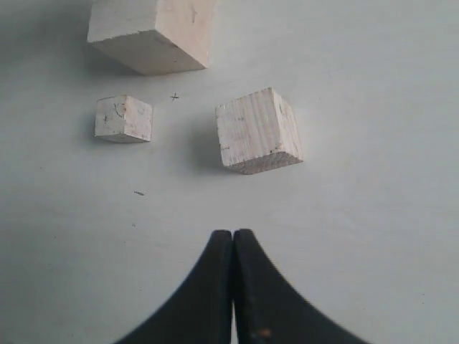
Prompt: For a 6 in opening, is the large pale cube seen at (259, 137) narrow enough?
Response: yep

Prompt: Guess how far the large pale cube seen at (259, 137) is from the lens. Tell me briefly.
Response: About 10.2 in from the camera.

Prompt: What's the depth of the smallest cube seen at (123, 117) in this frame? Answer in a sentence.
Response: That's 13.5 in.

